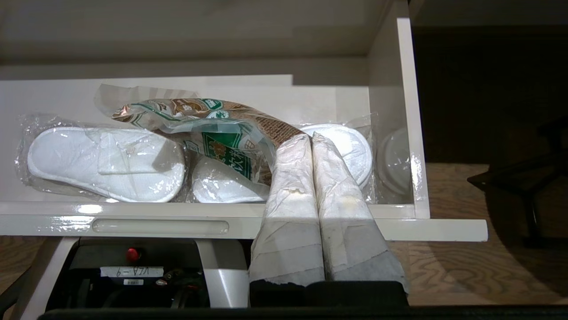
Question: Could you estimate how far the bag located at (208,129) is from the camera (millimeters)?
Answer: Approximately 277 millimeters.

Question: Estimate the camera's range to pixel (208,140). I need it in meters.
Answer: Approximately 0.296 meters.

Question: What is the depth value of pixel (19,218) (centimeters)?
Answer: Approximately 28.0 centimeters.

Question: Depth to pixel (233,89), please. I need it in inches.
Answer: Approximately 19.1 inches.

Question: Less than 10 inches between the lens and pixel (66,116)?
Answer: No.

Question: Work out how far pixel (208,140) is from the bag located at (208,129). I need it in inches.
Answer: Approximately 0.9 inches.

